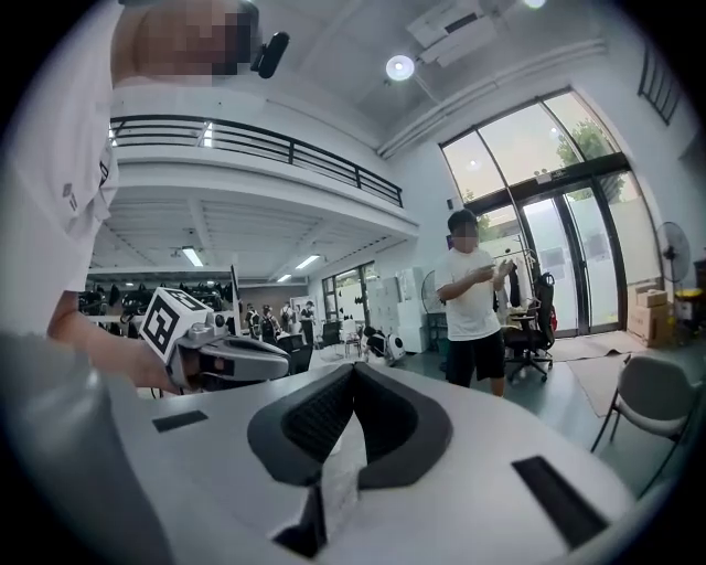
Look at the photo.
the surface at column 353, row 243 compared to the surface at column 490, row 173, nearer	the surface at column 490, row 173
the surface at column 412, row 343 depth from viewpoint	2.99 metres
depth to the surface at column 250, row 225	2.59 metres
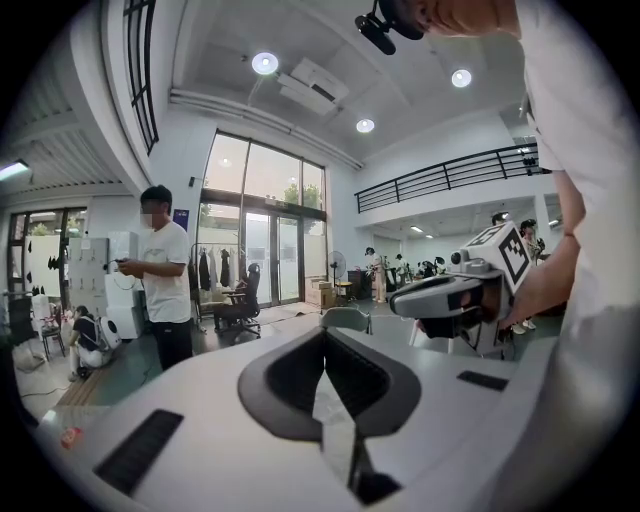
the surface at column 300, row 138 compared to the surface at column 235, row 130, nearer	the surface at column 235, row 130
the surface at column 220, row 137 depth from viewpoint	2.79 metres
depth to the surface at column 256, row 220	3.45 metres
